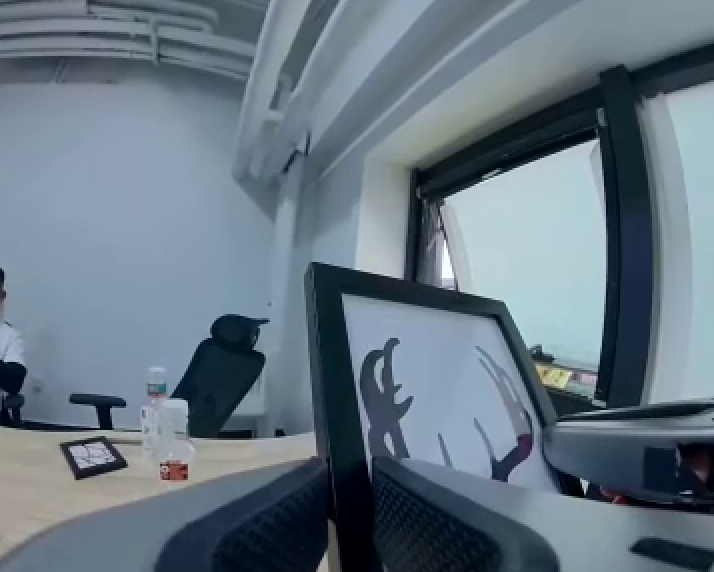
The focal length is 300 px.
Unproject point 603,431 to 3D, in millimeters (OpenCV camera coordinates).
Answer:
(113, 63, 106)

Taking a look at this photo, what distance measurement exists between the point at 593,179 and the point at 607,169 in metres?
0.222

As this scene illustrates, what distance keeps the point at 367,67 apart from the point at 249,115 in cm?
62.6

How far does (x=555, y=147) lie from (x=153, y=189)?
229.9cm

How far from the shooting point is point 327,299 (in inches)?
5.49

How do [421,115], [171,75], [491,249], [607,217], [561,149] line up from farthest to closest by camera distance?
[171,75] → [491,249] → [421,115] → [561,149] → [607,217]

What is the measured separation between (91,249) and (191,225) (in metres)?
0.714

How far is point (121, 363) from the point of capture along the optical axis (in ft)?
5.472

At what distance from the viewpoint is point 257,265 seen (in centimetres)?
218.5

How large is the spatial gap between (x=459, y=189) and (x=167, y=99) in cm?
224.5

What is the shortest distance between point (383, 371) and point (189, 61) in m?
2.549

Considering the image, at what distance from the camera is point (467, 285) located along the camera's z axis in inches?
54.90

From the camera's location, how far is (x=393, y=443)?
116 mm

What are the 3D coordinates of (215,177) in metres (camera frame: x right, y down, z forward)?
(-1.045, -0.826, 2.059)

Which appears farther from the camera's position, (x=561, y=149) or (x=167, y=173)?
(x=167, y=173)

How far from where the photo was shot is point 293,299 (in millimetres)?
1935

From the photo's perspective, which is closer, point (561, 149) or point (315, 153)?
point (561, 149)

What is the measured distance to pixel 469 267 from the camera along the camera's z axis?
138.9cm

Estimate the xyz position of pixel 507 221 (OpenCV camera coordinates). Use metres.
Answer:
(0.614, -0.273, 1.164)

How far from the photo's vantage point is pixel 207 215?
2022 millimetres

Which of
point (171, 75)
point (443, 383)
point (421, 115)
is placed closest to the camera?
point (443, 383)

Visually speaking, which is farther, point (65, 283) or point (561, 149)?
point (65, 283)

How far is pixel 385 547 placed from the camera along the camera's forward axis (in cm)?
8.4
